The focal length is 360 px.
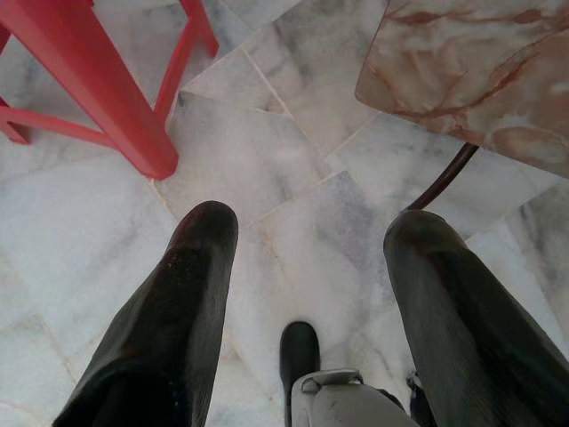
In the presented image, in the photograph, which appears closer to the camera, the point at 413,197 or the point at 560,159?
the point at 560,159

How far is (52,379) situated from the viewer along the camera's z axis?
0.617m

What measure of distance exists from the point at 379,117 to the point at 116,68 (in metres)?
0.507

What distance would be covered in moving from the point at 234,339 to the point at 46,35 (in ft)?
1.686

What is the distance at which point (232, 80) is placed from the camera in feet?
2.495

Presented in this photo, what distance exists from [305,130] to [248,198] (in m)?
0.186

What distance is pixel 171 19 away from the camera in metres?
0.780

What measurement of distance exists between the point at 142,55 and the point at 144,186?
29.0 centimetres

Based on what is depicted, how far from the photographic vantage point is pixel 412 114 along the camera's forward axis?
0.477 meters

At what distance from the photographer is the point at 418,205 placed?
0.649 metres

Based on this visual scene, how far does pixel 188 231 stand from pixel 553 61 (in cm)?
40.4

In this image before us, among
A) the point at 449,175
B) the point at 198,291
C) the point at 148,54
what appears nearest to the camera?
the point at 198,291

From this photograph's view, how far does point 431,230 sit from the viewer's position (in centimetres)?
8.6

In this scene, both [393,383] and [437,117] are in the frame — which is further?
[393,383]

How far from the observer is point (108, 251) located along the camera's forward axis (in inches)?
26.10

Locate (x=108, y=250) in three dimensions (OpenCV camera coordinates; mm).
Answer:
(-327, 73, 663)

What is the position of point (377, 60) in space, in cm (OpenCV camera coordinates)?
(10.7, -17.5, 41.5)

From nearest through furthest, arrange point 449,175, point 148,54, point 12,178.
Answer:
1. point 449,175
2. point 12,178
3. point 148,54

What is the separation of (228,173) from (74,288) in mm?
351

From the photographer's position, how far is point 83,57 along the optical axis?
1.329 feet

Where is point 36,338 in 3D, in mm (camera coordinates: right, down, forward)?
(-438, 226, 630)

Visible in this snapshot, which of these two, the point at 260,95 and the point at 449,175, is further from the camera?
the point at 260,95

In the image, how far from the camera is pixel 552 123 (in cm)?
40.5
